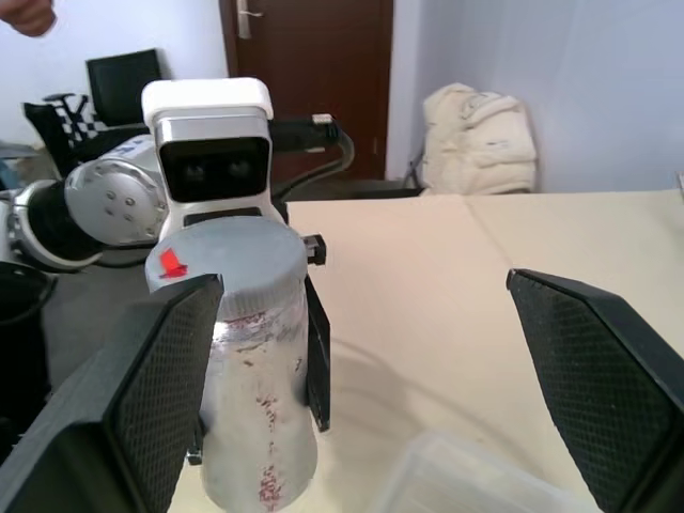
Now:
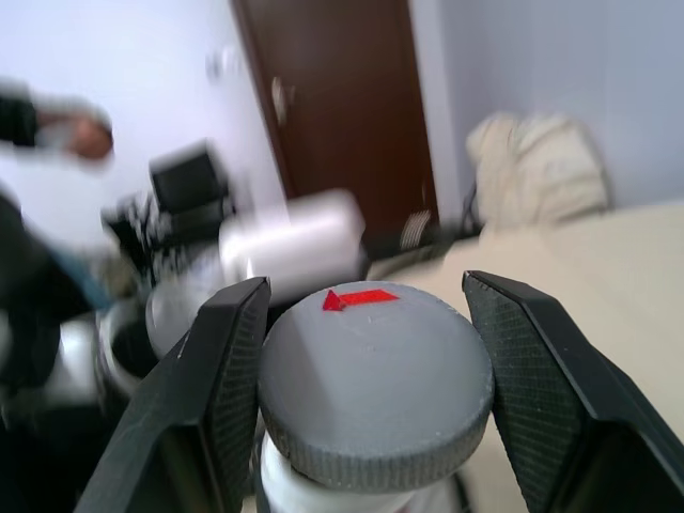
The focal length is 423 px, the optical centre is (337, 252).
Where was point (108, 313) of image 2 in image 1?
[25, 191]
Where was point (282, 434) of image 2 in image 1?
moved
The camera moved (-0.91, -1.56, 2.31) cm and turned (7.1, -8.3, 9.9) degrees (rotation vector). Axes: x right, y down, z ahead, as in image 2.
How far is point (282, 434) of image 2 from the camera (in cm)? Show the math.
Same point in image 1: it moved, so can't triangulate
Estimated depth ≈ 7.5 cm
